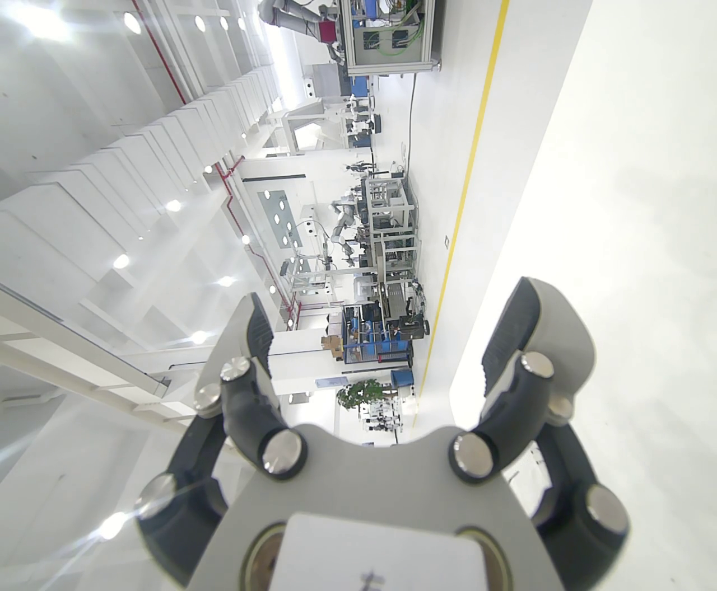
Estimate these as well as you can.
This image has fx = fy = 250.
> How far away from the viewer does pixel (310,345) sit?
20.2 feet
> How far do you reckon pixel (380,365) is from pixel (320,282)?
8.1 feet
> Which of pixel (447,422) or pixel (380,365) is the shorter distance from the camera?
Pixel (447,422)
